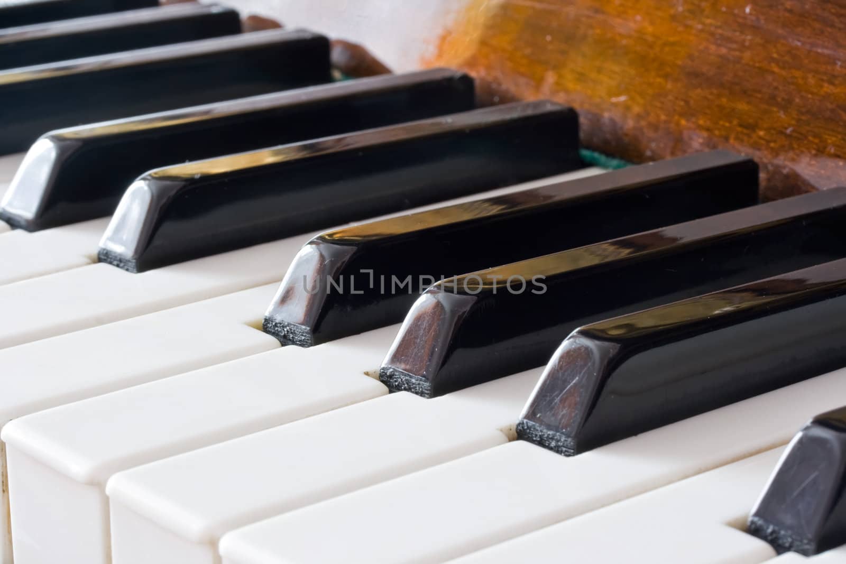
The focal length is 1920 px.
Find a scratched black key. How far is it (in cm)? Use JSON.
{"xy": [490, 239], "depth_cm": 24.0}
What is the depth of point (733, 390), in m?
0.204
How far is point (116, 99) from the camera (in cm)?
30.5
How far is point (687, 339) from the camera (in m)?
0.203
